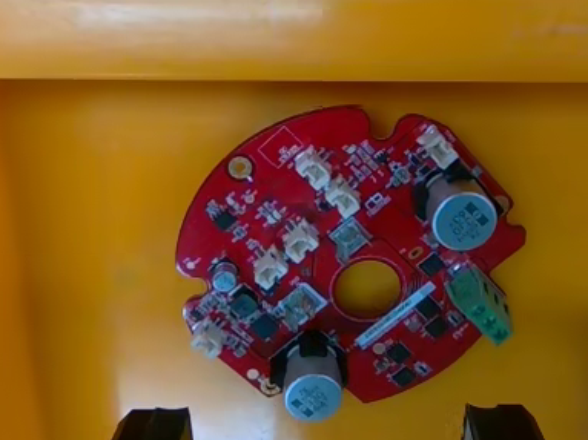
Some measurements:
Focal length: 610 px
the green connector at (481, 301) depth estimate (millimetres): 157
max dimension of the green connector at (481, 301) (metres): 0.019
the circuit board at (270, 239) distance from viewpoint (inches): 6.4
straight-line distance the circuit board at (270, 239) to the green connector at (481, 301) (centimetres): 5.8
